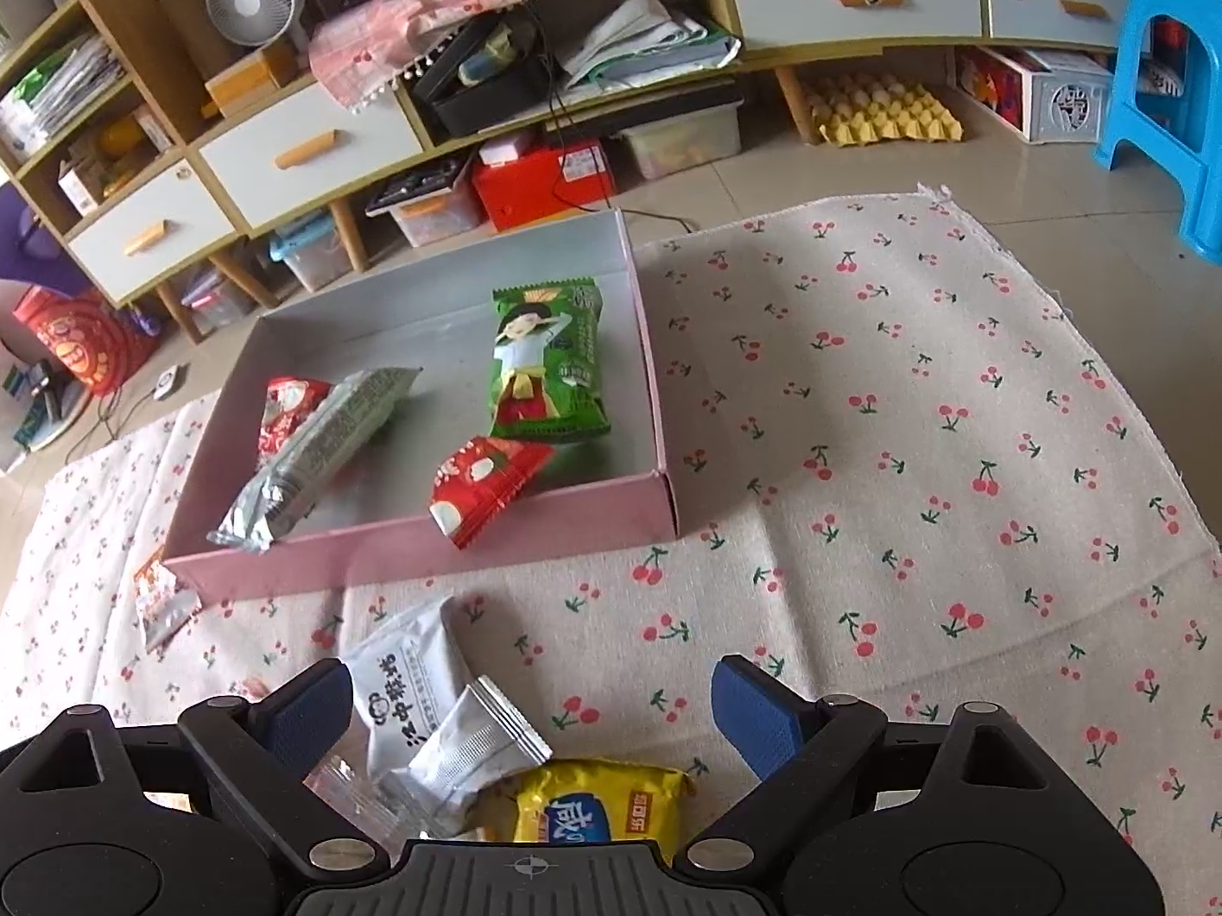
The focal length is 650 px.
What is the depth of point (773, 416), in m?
0.276
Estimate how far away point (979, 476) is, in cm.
22.3
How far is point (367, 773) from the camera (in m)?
0.242
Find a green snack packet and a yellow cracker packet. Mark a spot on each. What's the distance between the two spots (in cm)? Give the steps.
Green snack packet: at (547, 384), depth ≈ 27.1 cm
Yellow cracker packet: at (566, 801), depth ≈ 19.5 cm
Gap across the image ≈ 14.8 cm
Depth gap = 27.1 - 19.5 = 7.6 cm
Total distance = sqrt(gap across the image^2 + depth gap^2) = sqrt(14.8^2 + 7.6^2) = 16.6 cm
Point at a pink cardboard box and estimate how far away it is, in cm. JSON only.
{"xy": [423, 314], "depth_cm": 39.7}
